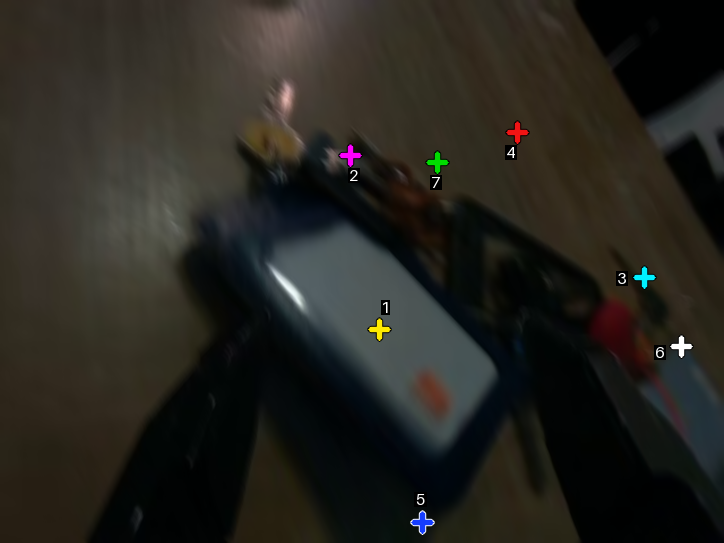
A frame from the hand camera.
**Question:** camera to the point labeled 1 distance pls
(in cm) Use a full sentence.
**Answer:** Relative to the camera, the point labeled 1 sits at a depth of 13.8 centimetres.

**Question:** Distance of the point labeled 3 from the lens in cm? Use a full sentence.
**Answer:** Along the camera's viewing axis, the point labeled 3 is 29.2 centimetres out.

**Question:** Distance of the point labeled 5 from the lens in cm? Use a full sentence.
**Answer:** Along the camera's viewing axis, the point labeled 5 is 13.9 centimetres out.

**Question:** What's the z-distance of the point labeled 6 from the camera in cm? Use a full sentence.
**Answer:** In this image, the depth of the point labeled 6 is roughly 27.4 centimetres.

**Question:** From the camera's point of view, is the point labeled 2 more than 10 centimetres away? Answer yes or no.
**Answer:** Yes

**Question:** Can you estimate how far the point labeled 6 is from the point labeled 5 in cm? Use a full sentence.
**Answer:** The direct distance between the point labeled 5 and the point labeled 6 works out to 22.5 centimetres.

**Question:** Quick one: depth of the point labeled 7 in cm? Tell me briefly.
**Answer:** The point labeled 7 is at a depth of 23.0 centimetres.

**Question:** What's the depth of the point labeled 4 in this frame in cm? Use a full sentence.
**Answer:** The estimated depth of the point labeled 4 from the camera is 29.1 centimetres.

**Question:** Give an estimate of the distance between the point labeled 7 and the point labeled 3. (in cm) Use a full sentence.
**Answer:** A string stretched from the point labeled 7 to the point labeled 3 would measure 17.0 centimetres.

